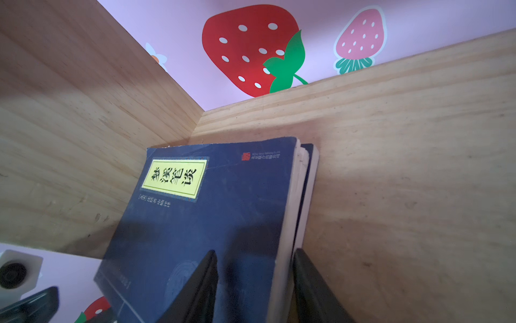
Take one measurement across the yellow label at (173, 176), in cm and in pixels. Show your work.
Real size ≈ 3.3 cm
Edges: (170, 193), (177, 159)
Apparent size = √((177 − 170)² + (193 − 159)²) = 35 px
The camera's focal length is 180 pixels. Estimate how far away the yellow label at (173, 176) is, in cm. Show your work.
Depth = focal length × real size ÷ apparent size = 180 × 3.3 ÷ 35 = 17.0 cm
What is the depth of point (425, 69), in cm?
11.8
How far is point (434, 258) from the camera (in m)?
0.075
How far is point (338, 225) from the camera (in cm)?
10.0
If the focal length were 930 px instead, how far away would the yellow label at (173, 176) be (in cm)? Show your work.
Depth = focal length × real size ÷ apparent size = 930 × 3.3 ÷ 35 = 87.7 cm
